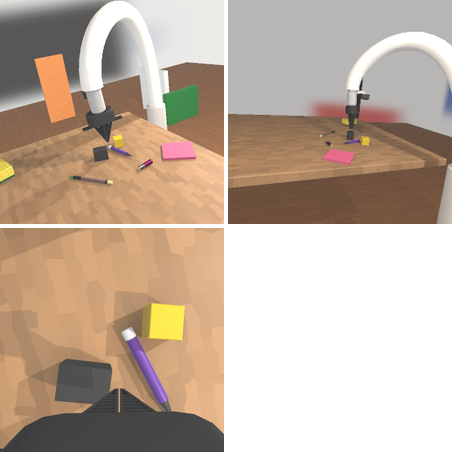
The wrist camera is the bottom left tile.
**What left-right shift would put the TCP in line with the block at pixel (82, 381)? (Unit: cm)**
3.2 cm to the left

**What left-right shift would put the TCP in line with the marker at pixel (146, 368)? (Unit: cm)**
2.9 cm to the right

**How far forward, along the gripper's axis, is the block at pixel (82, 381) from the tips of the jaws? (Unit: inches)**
0.8 in

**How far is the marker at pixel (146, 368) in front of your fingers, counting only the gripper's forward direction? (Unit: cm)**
5.0 cm

